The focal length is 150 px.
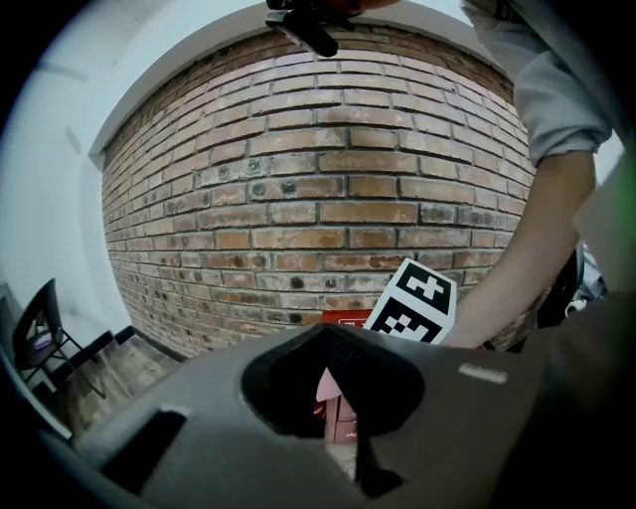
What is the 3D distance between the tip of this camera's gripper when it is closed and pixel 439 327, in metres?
0.089

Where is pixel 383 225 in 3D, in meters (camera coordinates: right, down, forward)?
(0.148, -0.064, 0.332)

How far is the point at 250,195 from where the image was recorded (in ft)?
1.122

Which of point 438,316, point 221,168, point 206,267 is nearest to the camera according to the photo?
point 438,316

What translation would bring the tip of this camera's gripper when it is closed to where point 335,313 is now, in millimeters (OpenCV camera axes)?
(31, 101, 252)

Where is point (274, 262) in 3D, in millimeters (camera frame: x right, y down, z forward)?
(-117, 27, 379)

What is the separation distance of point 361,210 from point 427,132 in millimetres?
275

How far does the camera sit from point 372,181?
311mm

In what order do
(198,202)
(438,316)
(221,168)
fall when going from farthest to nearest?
(198,202) → (221,168) → (438,316)

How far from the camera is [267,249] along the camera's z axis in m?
0.375

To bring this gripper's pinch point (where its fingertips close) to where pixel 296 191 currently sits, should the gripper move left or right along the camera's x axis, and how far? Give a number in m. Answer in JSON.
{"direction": "left", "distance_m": 0.062}

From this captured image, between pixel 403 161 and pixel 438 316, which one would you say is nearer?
pixel 438 316

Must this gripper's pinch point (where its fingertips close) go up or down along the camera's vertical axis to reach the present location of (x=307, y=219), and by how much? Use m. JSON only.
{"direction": "up", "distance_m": 0.132}

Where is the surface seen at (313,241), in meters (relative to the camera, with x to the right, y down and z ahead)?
(-0.015, -0.028, 0.355)

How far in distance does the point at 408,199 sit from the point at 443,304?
0.290 m

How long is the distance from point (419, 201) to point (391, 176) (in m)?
0.092

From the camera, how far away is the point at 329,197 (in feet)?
1.081

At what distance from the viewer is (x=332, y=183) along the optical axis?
0.321 meters

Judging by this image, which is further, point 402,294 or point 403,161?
point 403,161

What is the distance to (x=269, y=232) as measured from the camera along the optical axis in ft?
1.180

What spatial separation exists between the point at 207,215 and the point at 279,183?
0.783 ft

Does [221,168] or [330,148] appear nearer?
[330,148]

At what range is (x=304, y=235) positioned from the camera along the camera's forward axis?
354 mm

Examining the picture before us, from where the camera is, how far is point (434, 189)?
0.298 m

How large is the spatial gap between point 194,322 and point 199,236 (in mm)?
390

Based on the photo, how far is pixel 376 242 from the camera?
1.125 feet

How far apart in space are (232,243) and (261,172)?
203 mm
